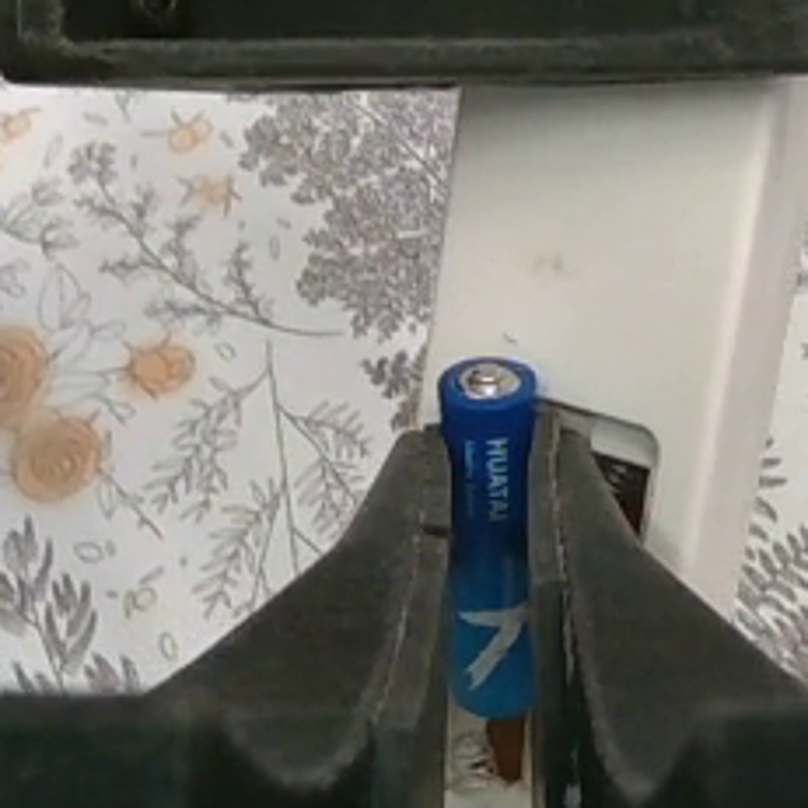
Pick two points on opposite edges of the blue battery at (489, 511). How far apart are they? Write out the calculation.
Real span ≈ 3.8 cm
Edges: (489, 362), (489, 718)
Span in the image = 718 - 362 = 356 px
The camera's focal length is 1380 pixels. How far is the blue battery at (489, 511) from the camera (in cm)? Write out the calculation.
Depth = focal length × real span / span in the image = 1380 × 3.8 / 356 = 14.7 cm
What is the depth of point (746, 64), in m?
0.126
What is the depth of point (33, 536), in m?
0.387
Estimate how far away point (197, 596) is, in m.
0.367
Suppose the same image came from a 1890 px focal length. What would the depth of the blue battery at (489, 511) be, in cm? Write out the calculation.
Depth = focal length × real span / span in the image = 1890 × 3.8 / 356 = 20.2 cm
